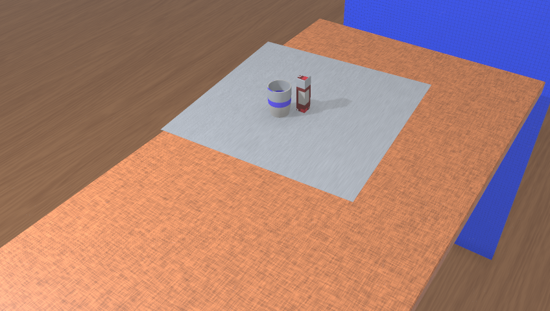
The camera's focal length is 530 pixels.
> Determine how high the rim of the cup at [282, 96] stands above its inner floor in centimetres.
6
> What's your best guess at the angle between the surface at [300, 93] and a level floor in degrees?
90
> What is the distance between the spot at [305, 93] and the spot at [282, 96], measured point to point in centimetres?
5
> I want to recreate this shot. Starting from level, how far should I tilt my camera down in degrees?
40
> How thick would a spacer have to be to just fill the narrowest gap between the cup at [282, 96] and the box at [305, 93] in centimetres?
1
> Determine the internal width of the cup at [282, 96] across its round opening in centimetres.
4
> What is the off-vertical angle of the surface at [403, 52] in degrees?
90
